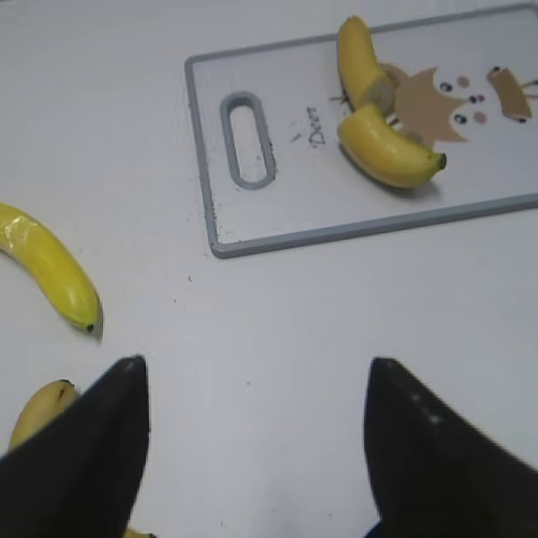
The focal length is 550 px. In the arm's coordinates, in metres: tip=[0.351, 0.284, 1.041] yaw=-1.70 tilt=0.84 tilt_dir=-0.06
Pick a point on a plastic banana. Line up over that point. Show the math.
Plastic banana: at (393, 159)
Spot straight below the gripper: (281, 495)
Offset right in the image: about 0.093 m
Offset up in the image: about 0.240 m
Image right, in the arm's axes = (cos(yaw), sin(yaw)) = (cos(-1.70), sin(-1.70)) = (-0.129, -0.992)
Image up, in the arm's axes = (-sin(yaw), cos(yaw)) = (0.992, -0.129)
Move = offset right * image right + offset up * image up = 0.093 * (-0.129, -0.992) + 0.240 * (0.992, -0.129) = (0.226, -0.123) m
New position = tip + move = (0.351, 0.284) + (0.226, -0.123) = (0.577, 0.161) m
Distance to move = sqrt(0.226^2 + (-0.123)^2) = 0.257 m
Lined up to begin with (within 0.02 m)? 0.257 >= 0.02, so no
